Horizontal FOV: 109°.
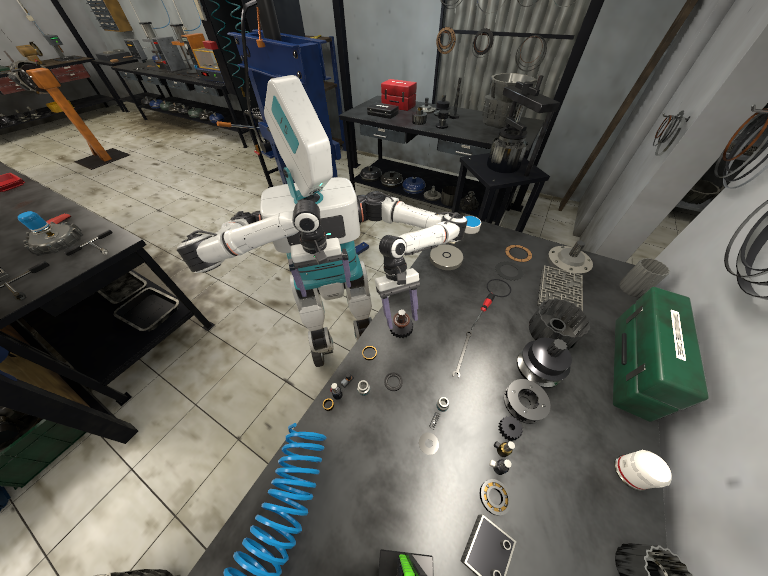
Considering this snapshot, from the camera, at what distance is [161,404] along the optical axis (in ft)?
5.740

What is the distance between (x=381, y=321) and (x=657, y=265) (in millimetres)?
1093

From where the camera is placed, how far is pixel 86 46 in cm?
526.5

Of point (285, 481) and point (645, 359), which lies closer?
point (285, 481)

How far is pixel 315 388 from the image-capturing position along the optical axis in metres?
1.799

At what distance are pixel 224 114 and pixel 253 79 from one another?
12.389 ft

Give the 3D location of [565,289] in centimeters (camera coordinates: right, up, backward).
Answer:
(73.4, -0.6, -110.4)

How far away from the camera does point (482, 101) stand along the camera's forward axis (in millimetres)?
3063

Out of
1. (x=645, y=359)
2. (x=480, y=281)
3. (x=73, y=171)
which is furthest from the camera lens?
(x=73, y=171)

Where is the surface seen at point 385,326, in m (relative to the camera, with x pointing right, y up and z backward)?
(0.006, -0.146, -1.031)

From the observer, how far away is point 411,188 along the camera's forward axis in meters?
2.861

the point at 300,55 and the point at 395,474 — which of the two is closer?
the point at 395,474

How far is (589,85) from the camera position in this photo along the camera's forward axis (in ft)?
8.240

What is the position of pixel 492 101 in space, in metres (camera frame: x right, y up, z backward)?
(0.883, 1.518, -2.221)

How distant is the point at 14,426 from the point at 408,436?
209.4 centimetres

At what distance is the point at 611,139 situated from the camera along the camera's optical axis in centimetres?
268.1

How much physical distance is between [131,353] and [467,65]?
394.5cm

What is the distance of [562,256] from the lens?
1207 mm

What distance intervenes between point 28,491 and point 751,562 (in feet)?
9.214

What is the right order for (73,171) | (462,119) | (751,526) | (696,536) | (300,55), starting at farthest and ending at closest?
(73,171) → (462,119) → (300,55) → (696,536) → (751,526)

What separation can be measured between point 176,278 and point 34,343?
0.935 metres

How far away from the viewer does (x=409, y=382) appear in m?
0.888

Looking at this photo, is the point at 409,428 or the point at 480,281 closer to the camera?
the point at 409,428
